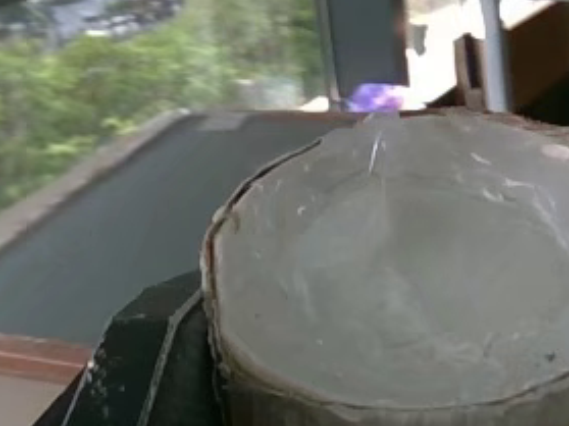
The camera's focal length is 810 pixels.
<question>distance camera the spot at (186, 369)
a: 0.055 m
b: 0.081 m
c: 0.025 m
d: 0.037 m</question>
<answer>b: 0.081 m</answer>
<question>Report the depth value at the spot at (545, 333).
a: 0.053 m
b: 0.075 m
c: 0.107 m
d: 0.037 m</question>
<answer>b: 0.075 m</answer>
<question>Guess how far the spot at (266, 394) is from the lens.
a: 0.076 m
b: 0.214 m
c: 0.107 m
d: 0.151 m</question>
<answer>a: 0.076 m</answer>
